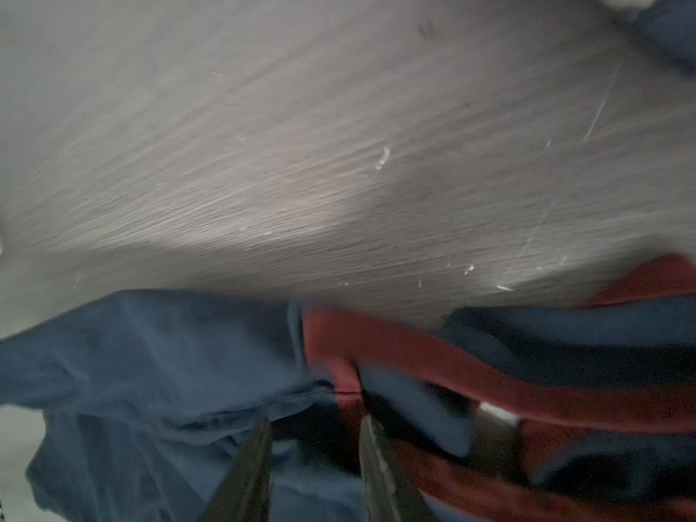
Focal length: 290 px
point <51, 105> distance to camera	28.0 centimetres.
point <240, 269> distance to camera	21.1 centimetres.
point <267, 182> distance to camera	19.3 centimetres.
